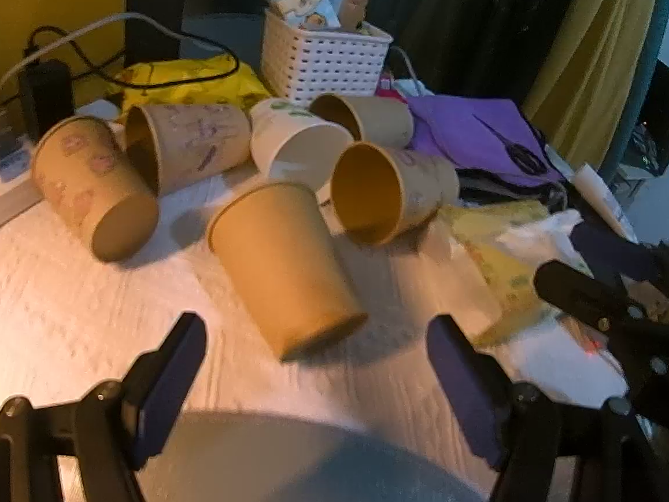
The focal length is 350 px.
* **the plain brown paper cup seen at x=384, y=192 grip opening:** 8.1 cm
* **the plain brown paper cup seen at x=384, y=192 z-depth:** 23.4 cm
* **lens-to-white basket seen at x=304, y=64 distance:** 27.5 cm
* **3D distance between the plain brown paper cup seen at x=384, y=192 and the white basket seen at x=304, y=64:** 13.2 cm
